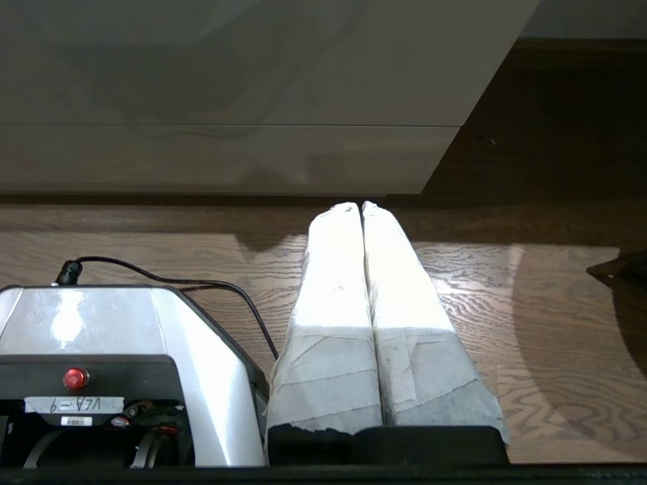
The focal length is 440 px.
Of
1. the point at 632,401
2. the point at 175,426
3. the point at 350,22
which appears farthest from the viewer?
the point at 632,401

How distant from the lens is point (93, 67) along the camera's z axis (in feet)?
1.474

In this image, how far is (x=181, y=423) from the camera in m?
0.535

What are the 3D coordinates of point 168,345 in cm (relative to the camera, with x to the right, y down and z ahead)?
(-18.8, 12.7, 53.4)

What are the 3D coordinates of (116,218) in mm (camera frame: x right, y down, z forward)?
(-390, -45, 824)

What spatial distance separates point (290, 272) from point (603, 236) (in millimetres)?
571

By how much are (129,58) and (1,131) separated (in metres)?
0.272

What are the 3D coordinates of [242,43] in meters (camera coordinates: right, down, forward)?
(-0.076, -0.191, 0.417)

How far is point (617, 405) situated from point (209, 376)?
65.7cm

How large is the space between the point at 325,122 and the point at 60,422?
49.4 centimetres

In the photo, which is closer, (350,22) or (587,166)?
(350,22)

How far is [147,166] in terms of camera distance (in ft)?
2.217

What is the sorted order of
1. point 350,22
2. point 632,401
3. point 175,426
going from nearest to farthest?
point 350,22 < point 175,426 < point 632,401

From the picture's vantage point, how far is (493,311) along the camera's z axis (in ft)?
2.457

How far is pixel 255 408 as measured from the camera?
21.00 inches

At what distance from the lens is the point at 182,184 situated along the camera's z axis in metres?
0.726

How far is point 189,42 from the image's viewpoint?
415 mm

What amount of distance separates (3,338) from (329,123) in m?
0.492

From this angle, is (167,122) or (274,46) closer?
(274,46)

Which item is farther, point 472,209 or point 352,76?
point 472,209

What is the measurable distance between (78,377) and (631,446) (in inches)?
32.74

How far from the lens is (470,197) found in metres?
0.806

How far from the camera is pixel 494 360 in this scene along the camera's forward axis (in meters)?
0.728
